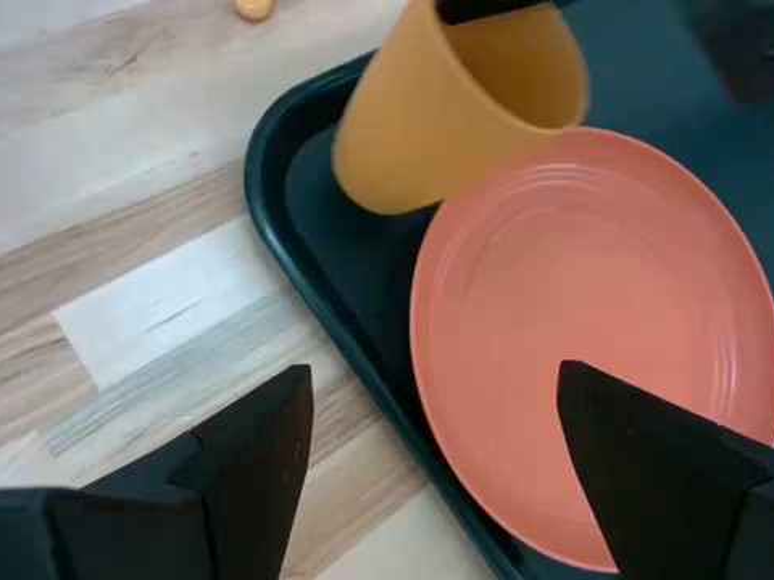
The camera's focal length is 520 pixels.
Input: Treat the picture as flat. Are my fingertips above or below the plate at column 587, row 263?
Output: Below.
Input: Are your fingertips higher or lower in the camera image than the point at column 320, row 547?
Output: Higher.
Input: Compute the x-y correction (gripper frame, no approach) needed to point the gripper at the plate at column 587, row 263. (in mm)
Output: Right: 119 mm; down: 40 mm.
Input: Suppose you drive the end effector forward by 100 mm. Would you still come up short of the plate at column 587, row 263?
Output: Yes.
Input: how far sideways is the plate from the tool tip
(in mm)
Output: Right: 119 mm.
